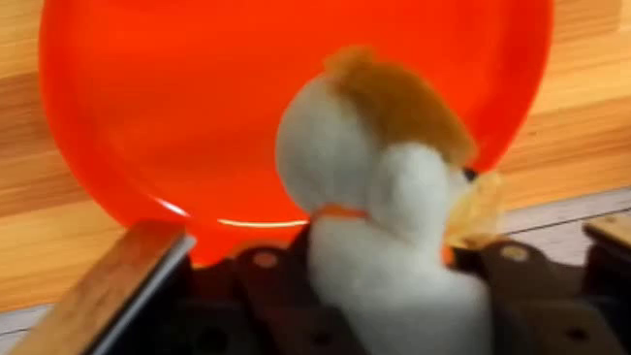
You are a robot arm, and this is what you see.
Say the depth of the spot at pixel (x=90, y=98). Measure in inches. Just the number.
=> 10.2
depth check: the spot at pixel (x=71, y=318) beyond the spot at pixel (x=295, y=78)?
=> no
Can you tell how far the spot at pixel (x=43, y=29) is from the camera in inches? Just the number.
=> 9.0
From where this photo was taken, how far away is the spot at pixel (x=283, y=293) in inches? Just the number.
=> 4.8
How far into the scene is the spot at pixel (x=169, y=60), counting from the camera in inches? Just the number.
=> 10.1
The spot at pixel (x=43, y=29) and the spot at pixel (x=149, y=108): distance in inches? Just the number.
=> 2.0
Can you tell how far the spot at pixel (x=149, y=108) is from the camera in inches? Just the number.
=> 10.5
